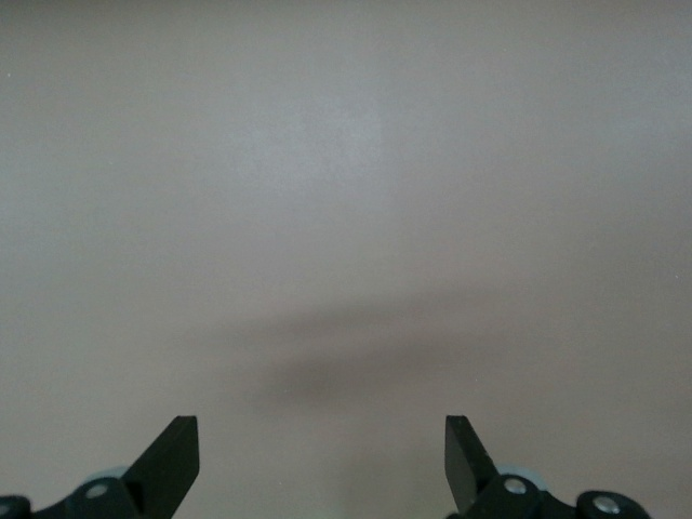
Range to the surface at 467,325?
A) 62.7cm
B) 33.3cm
A) 62.7cm

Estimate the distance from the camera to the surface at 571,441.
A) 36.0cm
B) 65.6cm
B) 65.6cm

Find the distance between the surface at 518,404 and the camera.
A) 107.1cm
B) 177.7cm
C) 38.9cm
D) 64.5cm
D) 64.5cm

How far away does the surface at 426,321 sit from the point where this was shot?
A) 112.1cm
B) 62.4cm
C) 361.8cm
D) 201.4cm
B) 62.4cm

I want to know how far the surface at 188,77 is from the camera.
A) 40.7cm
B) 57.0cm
B) 57.0cm

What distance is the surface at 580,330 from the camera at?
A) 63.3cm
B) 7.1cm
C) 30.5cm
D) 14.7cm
A) 63.3cm

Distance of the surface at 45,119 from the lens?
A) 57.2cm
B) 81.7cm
A) 57.2cm

